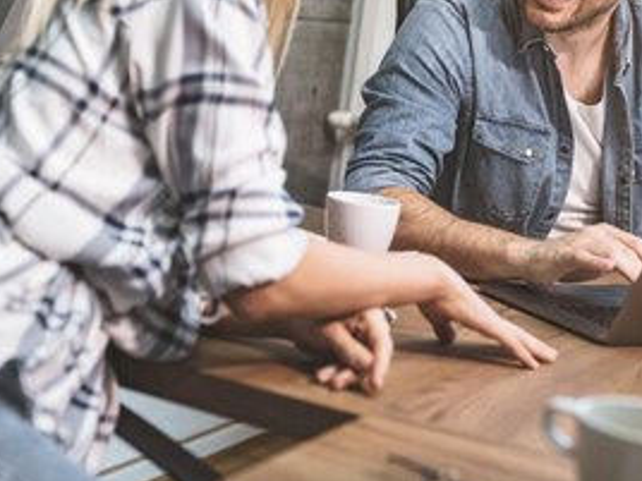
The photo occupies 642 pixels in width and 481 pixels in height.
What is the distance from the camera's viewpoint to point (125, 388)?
139 cm

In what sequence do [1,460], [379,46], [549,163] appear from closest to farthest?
[1,460] → [549,163] → [379,46]

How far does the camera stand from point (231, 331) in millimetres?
1474

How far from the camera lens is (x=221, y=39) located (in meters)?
1.28

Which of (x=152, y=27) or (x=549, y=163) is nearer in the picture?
(x=152, y=27)

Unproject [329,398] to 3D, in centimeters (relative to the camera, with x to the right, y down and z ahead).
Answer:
(1, 13, 126)

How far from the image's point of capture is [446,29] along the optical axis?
2.37m

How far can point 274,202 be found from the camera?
4.24 ft

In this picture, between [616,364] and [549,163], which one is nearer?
[616,364]

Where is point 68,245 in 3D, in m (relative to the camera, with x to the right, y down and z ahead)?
(-0.21, 0.00, 1.27)

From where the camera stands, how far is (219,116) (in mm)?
1271

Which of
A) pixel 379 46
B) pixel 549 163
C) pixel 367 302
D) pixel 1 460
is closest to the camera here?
pixel 1 460

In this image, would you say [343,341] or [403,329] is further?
[403,329]

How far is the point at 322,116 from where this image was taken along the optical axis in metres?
4.46

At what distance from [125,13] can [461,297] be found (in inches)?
16.0

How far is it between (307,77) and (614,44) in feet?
6.29

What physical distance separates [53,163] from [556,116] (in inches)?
49.7

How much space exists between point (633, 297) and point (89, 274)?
1.84 feet

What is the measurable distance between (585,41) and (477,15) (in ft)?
0.63

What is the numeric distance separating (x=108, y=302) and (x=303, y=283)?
17 cm

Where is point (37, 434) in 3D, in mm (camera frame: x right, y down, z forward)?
(-213, 145, 1186)

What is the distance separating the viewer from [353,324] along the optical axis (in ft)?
4.45

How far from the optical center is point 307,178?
443 centimetres
